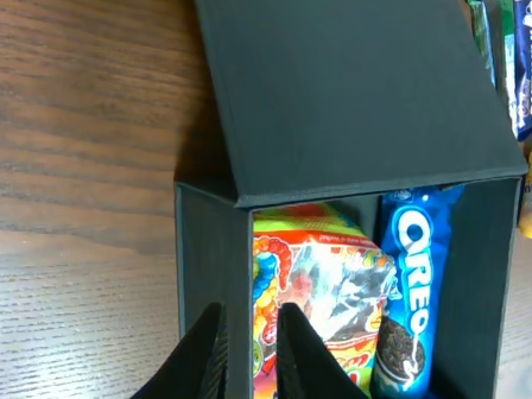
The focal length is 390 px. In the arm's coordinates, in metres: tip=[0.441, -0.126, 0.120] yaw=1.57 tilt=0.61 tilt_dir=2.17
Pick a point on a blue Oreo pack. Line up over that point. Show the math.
Blue Oreo pack: at (417, 208)
Where the gripper would land: (127, 221)
Offset right in the picture ≈ 0.184 m
Offset up in the picture ≈ -0.002 m
Picture right, in the arm's axes = (cos(yaw), sin(yaw)) = (cos(1.57), sin(1.57)) = (0.001, 1.000)
Picture up, in the arm's axes = (-sin(yaw), cos(yaw)) = (-1.000, 0.001)
Move = offset right * picture right + offset up * picture up = 0.184 * (0.001, 1.000) + (-0.002) * (-1.000, 0.001) = (0.002, 0.184) m
Goal = tip + move = (0.441, -0.126) + (0.002, 0.184) = (0.443, 0.058) m
Length of the move = sqrt(0.002^2 + 0.184^2) = 0.184 m
Lined up before moving (within 0.02 m)? 0.184 >= 0.02, so no
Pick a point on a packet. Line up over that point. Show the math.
Packet: at (322, 268)
Where the gripper would land: (127, 221)
Offset right in the picture ≈ 0.102 m
Offset up in the picture ≈ -0.031 m
Picture right, in the arm's axes = (cos(yaw), sin(yaw)) = (cos(1.57), sin(1.57)) = (0.001, 1.000)
Picture up, in the arm's axes = (-sin(yaw), cos(yaw)) = (-1.000, 0.001)
Move = offset right * picture right + offset up * picture up = 0.102 * (0.001, 1.000) + (-0.031) * (-1.000, 0.001) = (0.031, 0.102) m
Goal = tip + move = (0.441, -0.126) + (0.031, 0.102) = (0.472, -0.024) m
Length of the move = sqrt(0.031^2 + 0.102^2) = 0.107 m
Lined up before moving (within 0.02 m)? 0.107 >= 0.02, so no
